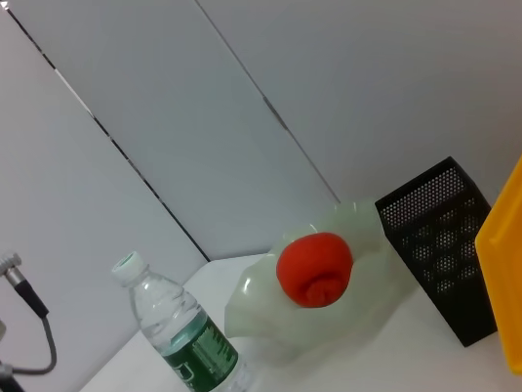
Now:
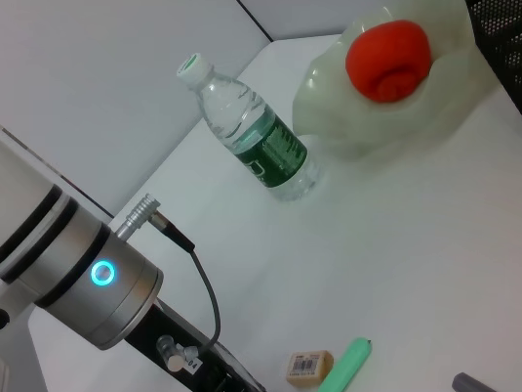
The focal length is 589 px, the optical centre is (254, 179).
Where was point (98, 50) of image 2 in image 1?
[34, 262]
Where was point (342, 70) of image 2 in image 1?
[274, 278]
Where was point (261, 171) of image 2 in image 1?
[190, 375]
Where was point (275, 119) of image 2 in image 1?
[207, 320]
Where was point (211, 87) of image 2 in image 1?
[145, 285]
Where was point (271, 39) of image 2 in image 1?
[209, 259]
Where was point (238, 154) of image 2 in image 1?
[167, 357]
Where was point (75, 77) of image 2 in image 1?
[6, 288]
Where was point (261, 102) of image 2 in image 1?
[194, 304]
